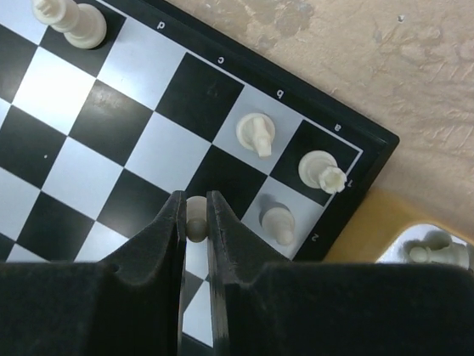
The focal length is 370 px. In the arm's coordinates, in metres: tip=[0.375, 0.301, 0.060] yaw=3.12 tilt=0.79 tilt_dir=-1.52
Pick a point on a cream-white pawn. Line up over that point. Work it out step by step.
Cream-white pawn: at (197, 213)
Spot straight below the gripper: (202, 184)
Error right in the picture ~ 0.001 m
Error up in the picture ~ -0.004 m
Picture right, in the arm's axes = (cos(yaw), sin(yaw)) = (cos(3.12), sin(3.12)) = (-1.000, 0.022)
Picture up, in the arm's axes = (-sin(yaw), cos(yaw)) = (-0.022, -1.000)
Move = error right * picture right + error up * picture up = 0.001 * (-1.000, 0.022) + (-0.004) * (-0.022, -1.000) = (-0.001, 0.004) m
Target = tip + move = (0.375, 0.301) + (-0.001, 0.004) = (0.374, 0.305) m
Length of the move = sqrt((-0.001)**2 + 0.004**2) = 0.004 m
Lined up to begin with (within 0.02 m)? 0.004 < 0.02, so yes
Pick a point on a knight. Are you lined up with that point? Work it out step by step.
Knight: at (256, 132)
Spot straight below the gripper: (202, 184)
Error right in the picture ~ 0.025 m
Error up in the picture ~ 0.027 m
Picture right, in the arm's axes = (cos(yaw), sin(yaw)) = (cos(3.12), sin(3.12)) = (-1.000, 0.022)
Picture up, in the arm's axes = (-sin(yaw), cos(yaw)) = (-0.022, -1.000)
Move = error right * picture right + error up * picture up = 0.025 * (-1.000, 0.022) + 0.027 * (-0.022, -1.000) = (-0.026, -0.026) m
Target = tip + move = (0.375, 0.301) + (-0.026, -0.026) = (0.349, 0.275) m
Length of the move = sqrt((-0.026)**2 + (-0.026)**2) = 0.037 m
Lined up (within 0.02 m)? 0.037 >= 0.02, so no
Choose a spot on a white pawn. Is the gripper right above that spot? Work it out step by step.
White pawn: at (279, 221)
Spot straight below the gripper: (202, 184)
Error right in the picture ~ 0.037 m
Error up in the picture ~ -0.017 m
Picture right, in the arm's axes = (cos(yaw), sin(yaw)) = (cos(3.12), sin(3.12)) = (-1.000, 0.022)
Picture up, in the arm's axes = (-sin(yaw), cos(yaw)) = (-0.022, -1.000)
Move = error right * picture right + error up * picture up = 0.037 * (-1.000, 0.022) + (-0.017) * (-0.022, -1.000) = (-0.037, 0.018) m
Target = tip + move = (0.375, 0.301) + (-0.037, 0.018) = (0.338, 0.319) m
Length of the move = sqrt((-0.037)**2 + 0.018**2) = 0.041 m
Lined up (within 0.02 m)? 0.041 >= 0.02, so no
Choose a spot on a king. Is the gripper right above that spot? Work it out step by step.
King: at (71, 19)
Spot straight below the gripper: (202, 184)
Error right in the picture ~ -0.048 m
Error up in the picture ~ 0.071 m
Picture right, in the arm's axes = (cos(yaw), sin(yaw)) = (cos(3.12), sin(3.12)) = (-1.000, 0.022)
Picture up, in the arm's axes = (-sin(yaw), cos(yaw)) = (-0.022, -1.000)
Move = error right * picture right + error up * picture up = -0.048 * (-1.000, 0.022) + 0.071 * (-0.022, -1.000) = (0.046, -0.072) m
Target = tip + move = (0.375, 0.301) + (0.046, -0.072) = (0.421, 0.229) m
Length of the move = sqrt(0.046**2 + (-0.072)**2) = 0.085 m
Lined up (within 0.02 m)? 0.085 >= 0.02, so no
